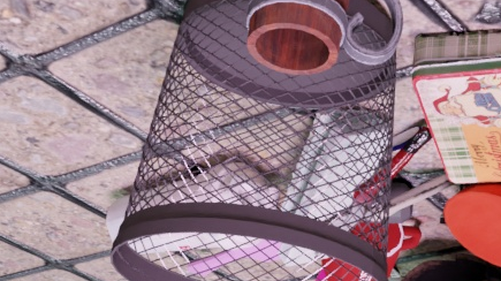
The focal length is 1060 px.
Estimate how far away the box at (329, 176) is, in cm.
107.8
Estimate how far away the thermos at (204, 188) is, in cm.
119.4
